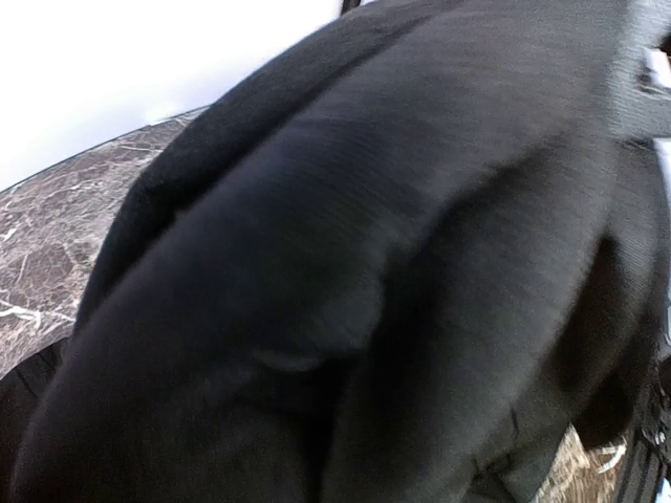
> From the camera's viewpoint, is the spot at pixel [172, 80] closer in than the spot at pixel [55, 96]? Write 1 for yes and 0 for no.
0
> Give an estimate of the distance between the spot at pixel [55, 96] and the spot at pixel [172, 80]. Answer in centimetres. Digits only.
17.8
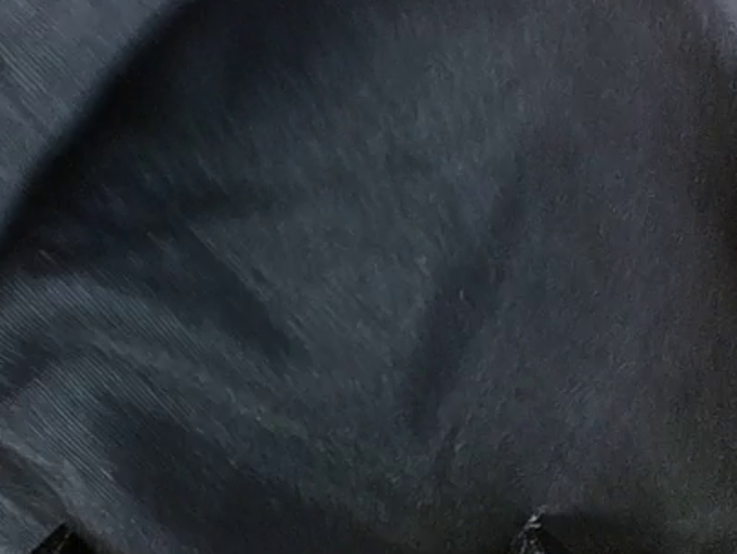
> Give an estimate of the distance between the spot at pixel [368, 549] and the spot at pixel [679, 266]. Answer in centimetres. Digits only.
6.9
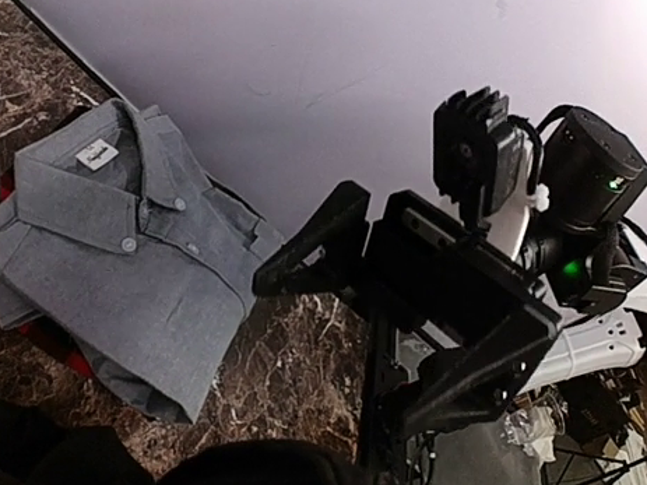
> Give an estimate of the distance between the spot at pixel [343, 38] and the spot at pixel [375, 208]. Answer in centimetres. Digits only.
23.7
